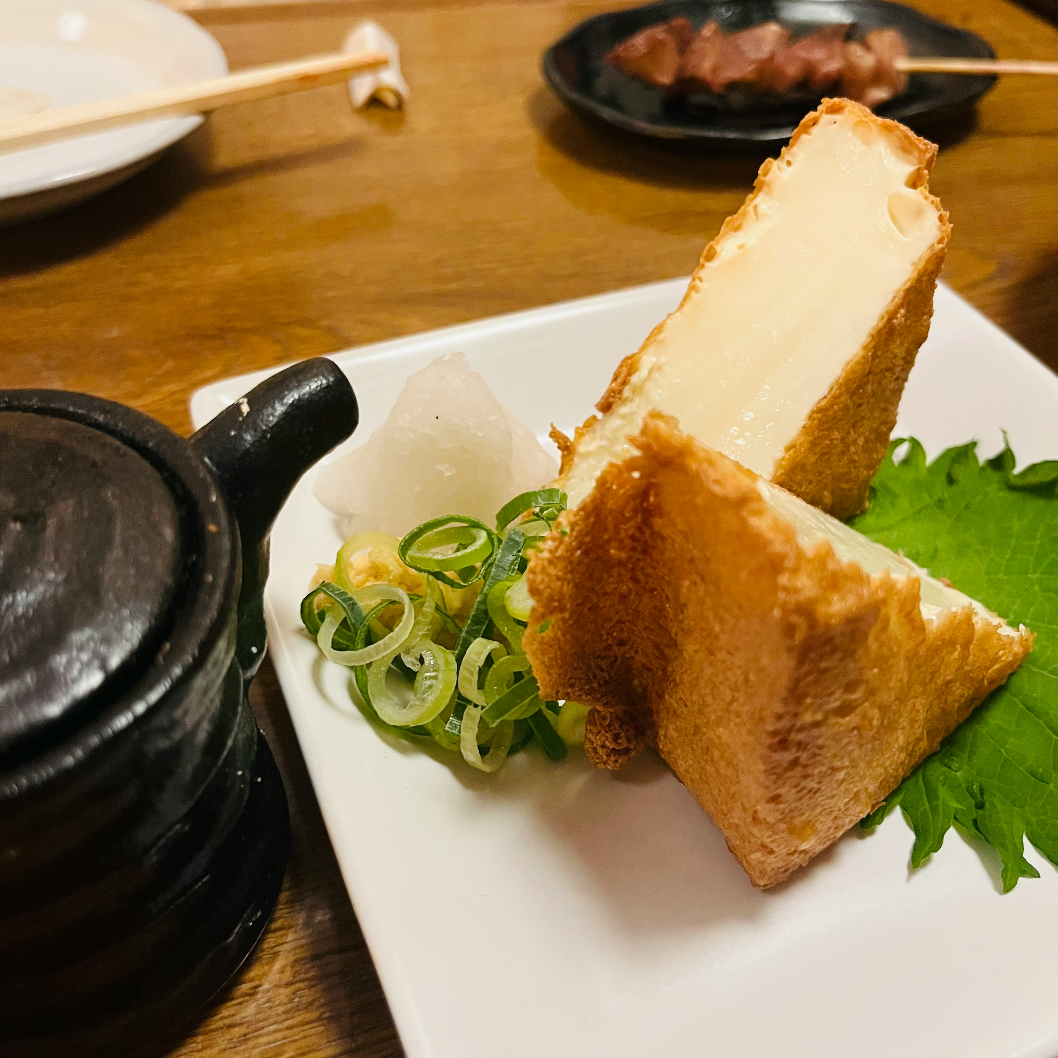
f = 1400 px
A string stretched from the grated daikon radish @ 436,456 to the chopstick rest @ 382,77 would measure 20.7 cm.
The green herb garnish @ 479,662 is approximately 4.1 cm in width.
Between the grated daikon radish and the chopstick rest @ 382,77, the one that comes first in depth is the grated daikon radish.
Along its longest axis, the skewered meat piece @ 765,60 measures 8.4 cm.
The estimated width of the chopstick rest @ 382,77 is 1.6 cm.
